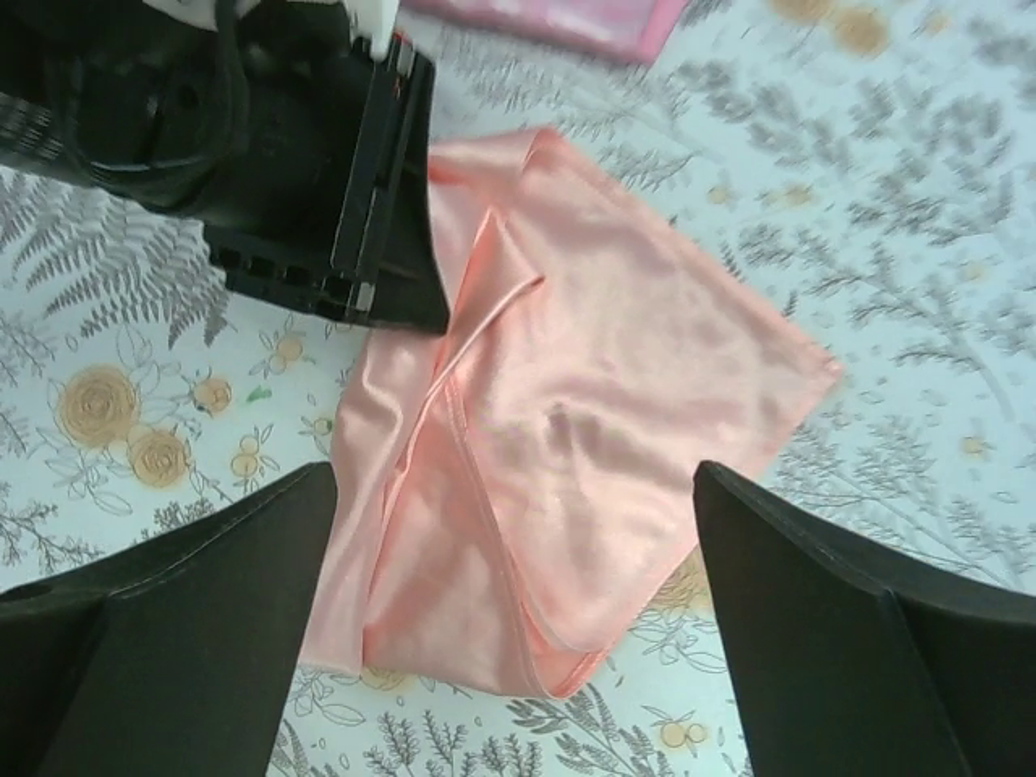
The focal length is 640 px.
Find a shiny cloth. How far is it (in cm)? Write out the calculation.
Location: (515, 454)
Edge pixels: (313, 662), (667, 224)
Span in the image = sqrt((667 - 313)^2 + (662 - 224)^2) = 563 px
Physical span ≈ 27.3 cm
Distance from the camera = focal length * physical span / span in the image = 640 * 27.3 / 563 = 31.0 cm
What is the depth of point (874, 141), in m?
0.331
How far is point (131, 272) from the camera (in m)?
0.321
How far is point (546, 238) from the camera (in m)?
0.324
